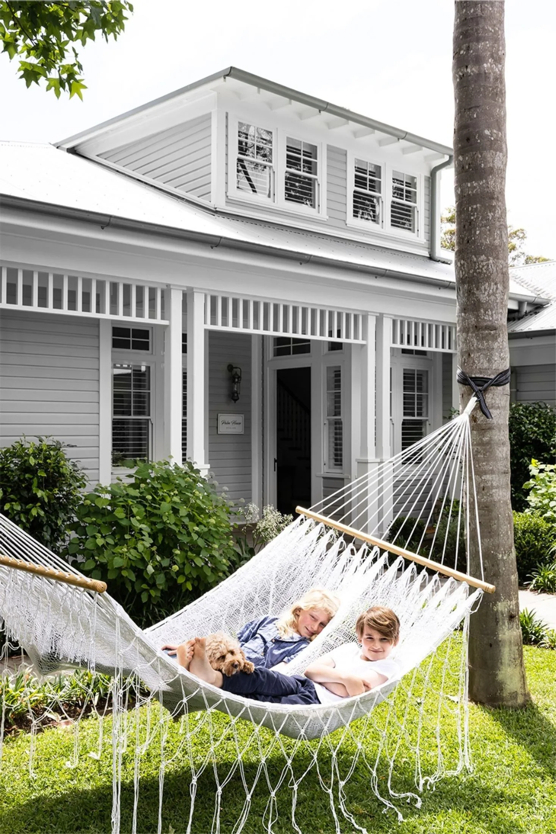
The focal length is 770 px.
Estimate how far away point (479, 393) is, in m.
3.857
